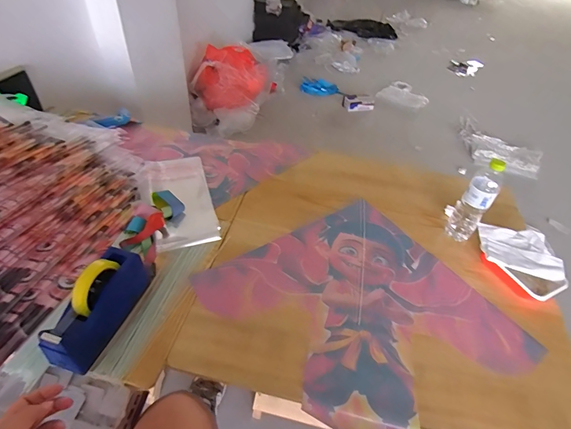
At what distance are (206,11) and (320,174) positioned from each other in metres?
1.981

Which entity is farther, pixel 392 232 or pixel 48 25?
pixel 48 25

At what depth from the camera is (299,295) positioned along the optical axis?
0.732 metres

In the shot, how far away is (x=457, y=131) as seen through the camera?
225.7 cm

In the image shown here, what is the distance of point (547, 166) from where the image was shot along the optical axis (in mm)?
2058

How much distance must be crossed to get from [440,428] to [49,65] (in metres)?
1.591

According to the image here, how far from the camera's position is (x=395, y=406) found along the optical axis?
1.914 ft

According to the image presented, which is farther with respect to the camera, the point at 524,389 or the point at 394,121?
the point at 394,121

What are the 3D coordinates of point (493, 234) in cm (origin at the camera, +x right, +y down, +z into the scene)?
(50.2, 4.8, 82.8)

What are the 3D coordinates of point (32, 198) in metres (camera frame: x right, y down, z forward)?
(-0.537, -0.034, 0.728)

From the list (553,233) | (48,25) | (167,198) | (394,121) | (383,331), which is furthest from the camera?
(394,121)

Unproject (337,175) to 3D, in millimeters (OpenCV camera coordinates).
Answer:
(154, -114, 1015)

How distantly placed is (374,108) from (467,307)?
191.4 centimetres

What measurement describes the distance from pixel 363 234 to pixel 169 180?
553 mm

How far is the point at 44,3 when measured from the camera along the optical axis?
1.191m

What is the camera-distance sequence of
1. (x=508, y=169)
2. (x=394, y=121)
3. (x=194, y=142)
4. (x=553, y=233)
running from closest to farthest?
(x=194, y=142) → (x=553, y=233) → (x=508, y=169) → (x=394, y=121)

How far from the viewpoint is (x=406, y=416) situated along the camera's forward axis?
1.872 feet

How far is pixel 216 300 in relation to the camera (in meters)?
0.708

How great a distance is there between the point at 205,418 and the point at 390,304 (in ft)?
1.363

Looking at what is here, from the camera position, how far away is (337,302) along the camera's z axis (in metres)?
0.722

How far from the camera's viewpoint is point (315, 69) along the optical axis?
2692 mm

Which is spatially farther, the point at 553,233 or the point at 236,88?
the point at 236,88

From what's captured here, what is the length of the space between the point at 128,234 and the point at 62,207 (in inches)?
5.91
